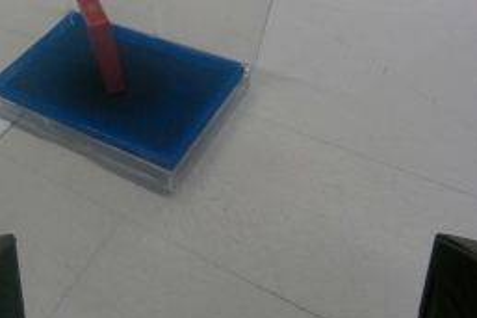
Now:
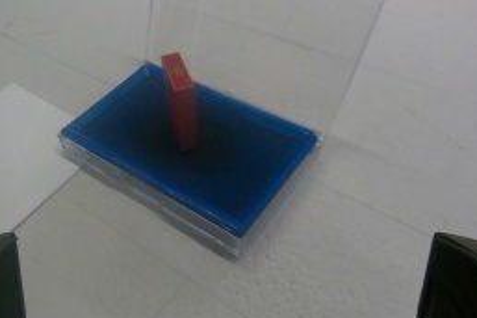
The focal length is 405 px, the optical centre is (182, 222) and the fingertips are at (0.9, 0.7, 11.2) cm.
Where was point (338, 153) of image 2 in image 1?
[268, 84]
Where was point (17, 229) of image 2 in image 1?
out of view
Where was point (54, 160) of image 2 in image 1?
out of view
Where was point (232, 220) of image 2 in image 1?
[163, 155]
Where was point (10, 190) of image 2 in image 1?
out of view
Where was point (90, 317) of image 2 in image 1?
[28, 264]
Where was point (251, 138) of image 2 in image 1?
[179, 75]
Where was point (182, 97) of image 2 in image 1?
[99, 34]
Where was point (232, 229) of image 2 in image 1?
[164, 164]
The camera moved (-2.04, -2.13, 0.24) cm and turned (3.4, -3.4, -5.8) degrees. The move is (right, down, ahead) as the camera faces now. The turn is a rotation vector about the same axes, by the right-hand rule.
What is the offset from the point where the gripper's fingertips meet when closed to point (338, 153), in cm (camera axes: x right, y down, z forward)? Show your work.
In image 1: (268, 84)
Lens distortion: small
With the camera's turn undone = (268, 84) rotated by (-3.4, 3.4, 5.8) degrees = (304, 119)
Parallax in x = 304 − 338 = -34 px
Pixels from centre = 304 − 182 = 122 px
Depth = (focal length × move right − pixels from centre × move ahead) / parallax = (405 × (-2.04) − 122 × 0.24) / (-34) = (-826.2 − 29.28) / (-34) = -855.48 / (-34) = 25.2 cm
Right of the camera = (x − centre x) × depth / focal length = (338 − 182) × 25.2 / 405 = 9.7 cm
Down from the camera = (y − centre y) × depth / focal length = (153 − 222) × 25.2 / 405 = -4.3 cm
From the fingertips = (right, down, depth) − fingertips = (9.7, -4.3, 25.2) − (0.9, 0.7, 11.2) = (8.8, -5.0, 14.0) cm
Between the fingers? no
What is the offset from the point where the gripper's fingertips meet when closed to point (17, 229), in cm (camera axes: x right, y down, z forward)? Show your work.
In image 1: out of view, so can't triangulate
Depth ≈ 23.1 cm
Right of the camera = (x − centre x) × depth / focal length = (17 − 182) × 23.1 / 405 = -9.4 cm
Down from the camera = (y − centre y) × depth / focal length = (229 − 222) × 23.1 / 405 = 0.4 cm
From the fingertips = (right, down, depth) − fingertips = (-9.4, 0.4, 23.1) − (0.9, 0.7, 11.2) = (-10.3, -0.3, 11.9) cm
Between the fingers? no
